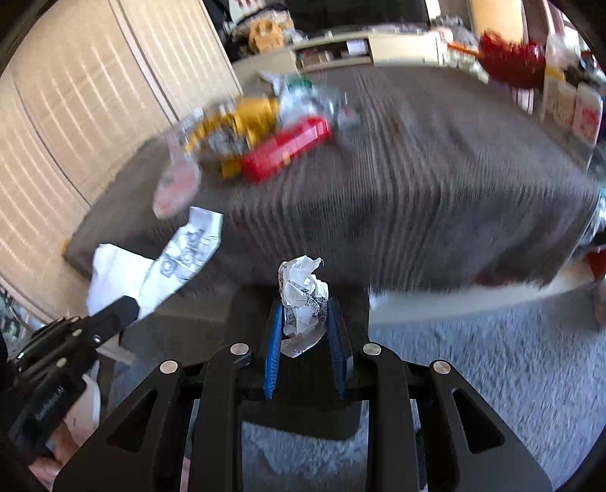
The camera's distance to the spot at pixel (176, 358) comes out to 521 mm.
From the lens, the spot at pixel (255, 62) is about 1175 mm away.
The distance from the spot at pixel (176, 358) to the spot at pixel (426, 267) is 630 mm.
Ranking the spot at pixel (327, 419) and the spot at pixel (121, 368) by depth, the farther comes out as the spot at pixel (121, 368).
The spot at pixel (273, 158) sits 183 mm from the camera.
